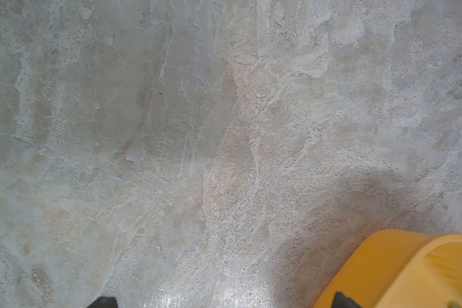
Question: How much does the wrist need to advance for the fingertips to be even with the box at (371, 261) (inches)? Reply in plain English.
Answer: The forward offset of the box at (371, 261) from the gripper's fingertips along the gripper's pointing direction is 3.1in.

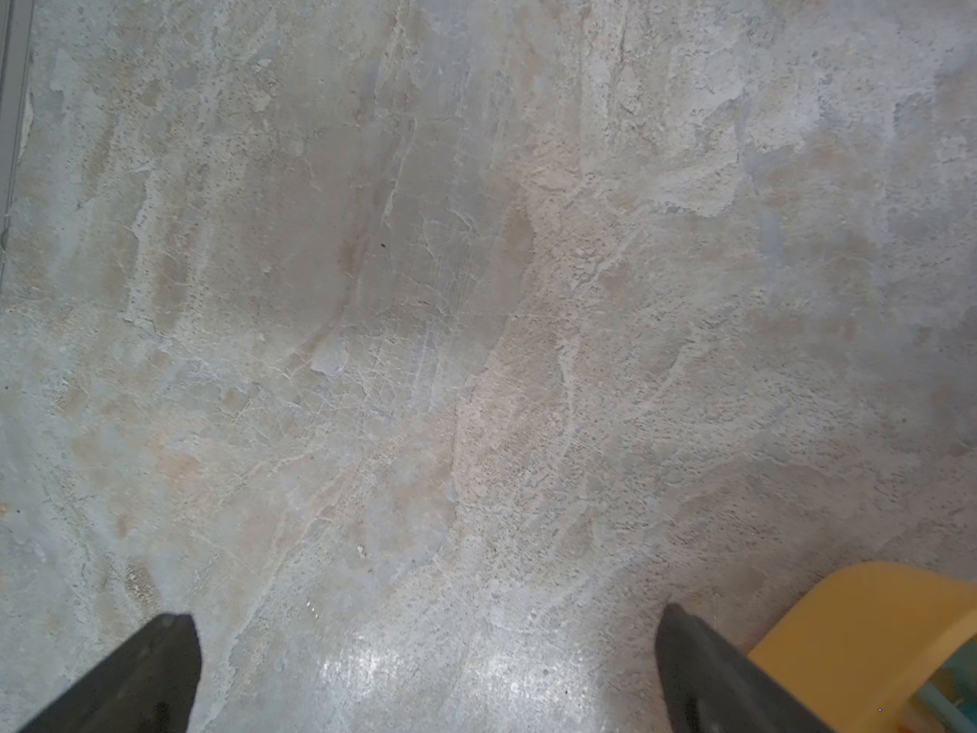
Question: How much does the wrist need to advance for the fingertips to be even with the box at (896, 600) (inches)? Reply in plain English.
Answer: The forward offset of the box at (896, 600) from the gripper's fingertips along the gripper's pointing direction is 2.2in.

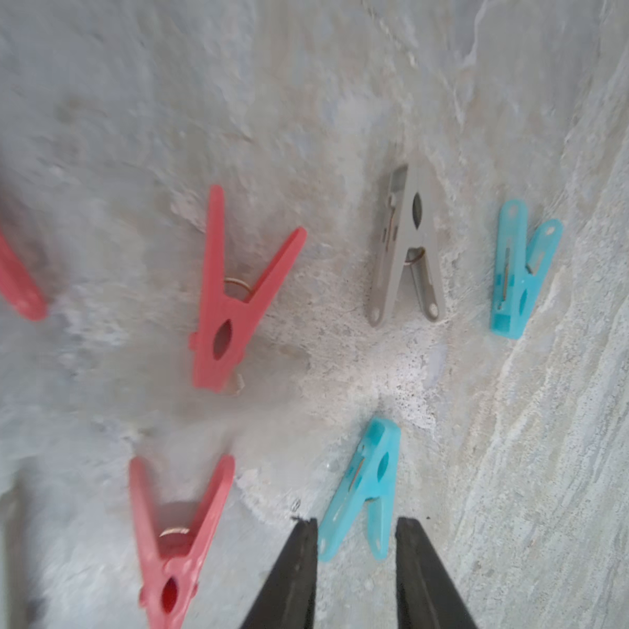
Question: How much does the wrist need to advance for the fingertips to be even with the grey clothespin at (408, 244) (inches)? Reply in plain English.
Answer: The forward offset of the grey clothespin at (408, 244) from the gripper's fingertips along the gripper's pointing direction is 2.6in.

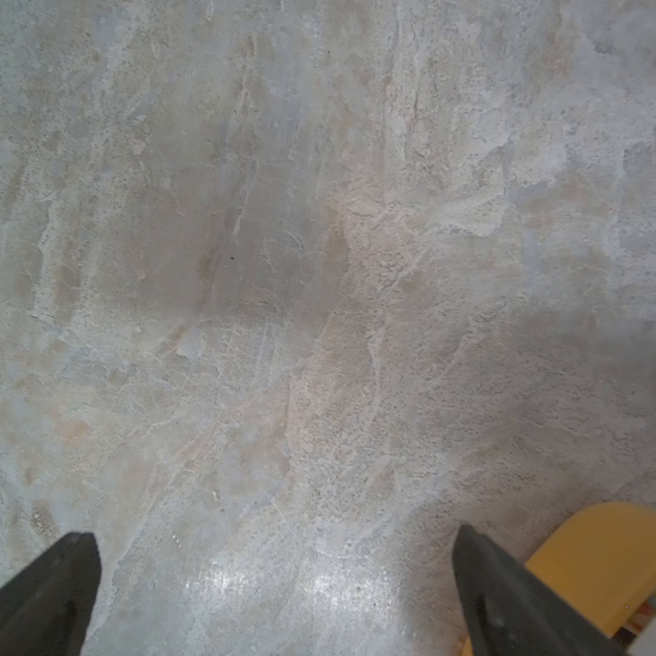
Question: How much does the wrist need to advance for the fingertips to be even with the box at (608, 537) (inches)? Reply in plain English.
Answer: The forward offset of the box at (608, 537) from the gripper's fingertips along the gripper's pointing direction is 2.2in.

